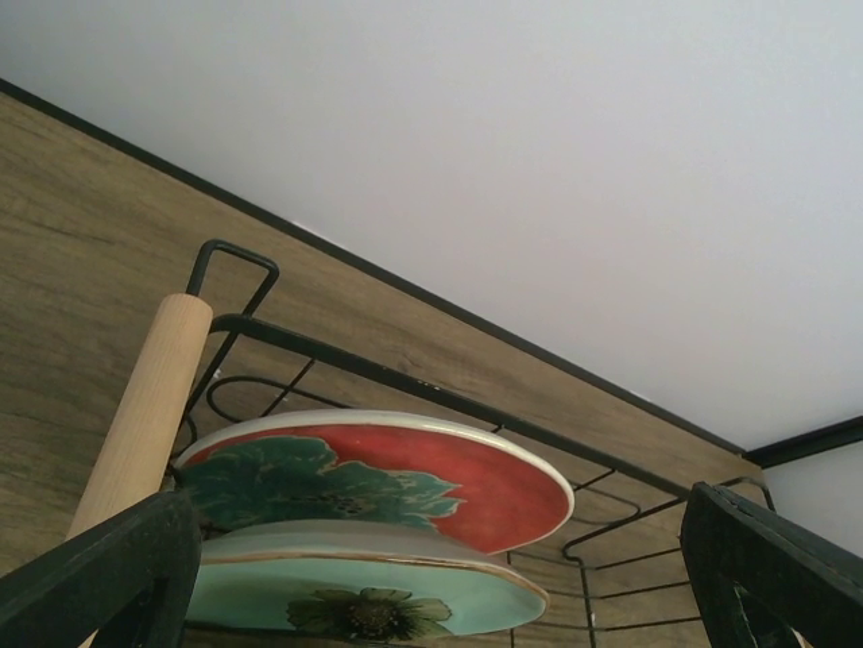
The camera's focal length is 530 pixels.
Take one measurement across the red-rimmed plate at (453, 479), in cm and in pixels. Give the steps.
Actual size ≈ 19.0 cm
Edges: (180, 458), (572, 494)
Size in pixels = √((572 − 180)² + (494 − 458)²) = 394 px
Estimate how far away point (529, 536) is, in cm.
32.9
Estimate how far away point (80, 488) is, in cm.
31.0
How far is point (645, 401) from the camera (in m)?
0.793
